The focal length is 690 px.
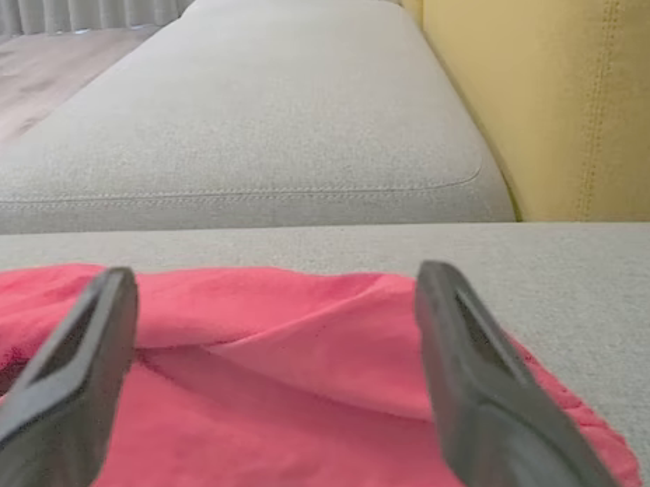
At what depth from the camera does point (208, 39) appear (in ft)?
3.674

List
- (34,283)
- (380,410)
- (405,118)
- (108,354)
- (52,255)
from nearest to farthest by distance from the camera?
(108,354), (380,410), (34,283), (52,255), (405,118)

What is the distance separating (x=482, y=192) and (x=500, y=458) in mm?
593

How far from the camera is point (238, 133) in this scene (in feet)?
2.284

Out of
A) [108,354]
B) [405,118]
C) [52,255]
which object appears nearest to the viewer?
[108,354]

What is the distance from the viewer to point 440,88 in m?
0.888

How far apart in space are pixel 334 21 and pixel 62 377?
124.1 cm

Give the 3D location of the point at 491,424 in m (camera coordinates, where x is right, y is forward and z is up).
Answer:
(0.019, 0.081, -0.021)

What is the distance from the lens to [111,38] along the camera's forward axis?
11.345 ft

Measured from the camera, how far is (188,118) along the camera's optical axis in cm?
73.9

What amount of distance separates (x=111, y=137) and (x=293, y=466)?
22.18 inches

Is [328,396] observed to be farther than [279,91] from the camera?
No

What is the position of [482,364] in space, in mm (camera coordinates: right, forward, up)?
(19, 88, -15)

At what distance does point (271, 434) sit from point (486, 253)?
0.735ft

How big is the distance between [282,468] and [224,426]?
0.076ft

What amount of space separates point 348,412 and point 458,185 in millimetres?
449

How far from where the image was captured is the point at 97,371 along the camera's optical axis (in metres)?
0.087

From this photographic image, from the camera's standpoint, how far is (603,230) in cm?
45.4

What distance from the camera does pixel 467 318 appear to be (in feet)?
0.318

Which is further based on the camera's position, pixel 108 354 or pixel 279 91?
pixel 279 91

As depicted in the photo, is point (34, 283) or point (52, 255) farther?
point (52, 255)

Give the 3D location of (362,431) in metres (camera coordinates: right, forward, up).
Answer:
(0.012, 0.225, -0.061)

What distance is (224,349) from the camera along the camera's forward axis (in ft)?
0.741
